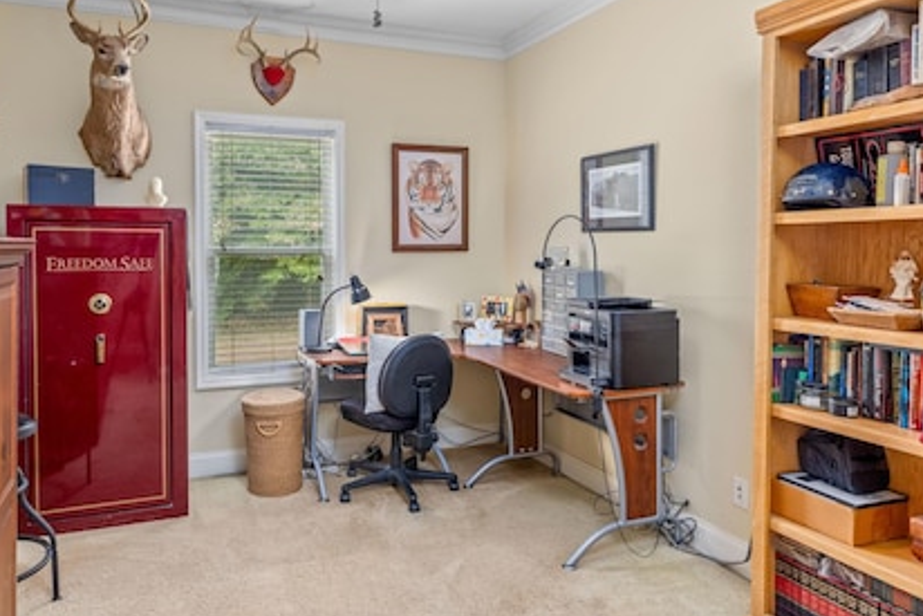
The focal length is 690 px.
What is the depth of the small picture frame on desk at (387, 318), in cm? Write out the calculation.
Endpoints: (361, 320), (408, 320)
Real size ~ 29.3 cm
Apparent size = 408 - 361 = 47 px
Distance from the camera = focal length * real size / apparent size = 690 * 29.3 / 47 = 430.1 cm
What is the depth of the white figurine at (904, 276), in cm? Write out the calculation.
Endpoints: (903, 250), (905, 302)
Real size ~ 16.6 cm
Apparent size = sqrt((905 - 903)**2 + (302 - 250)**2) = 52 px
Distance from the camera = focal length * real size / apparent size = 690 * 16.6 / 52 = 220.3 cm
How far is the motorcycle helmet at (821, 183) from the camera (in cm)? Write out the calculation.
Endpoints: (782, 191), (870, 187)
Real size ~ 28.6 cm
Apparent size = sqrt((870 - 782)**2 + (191 - 187)**2) = 88 px
Distance from the camera = focal length * real size / apparent size = 690 * 28.6 / 88 = 224.2 cm
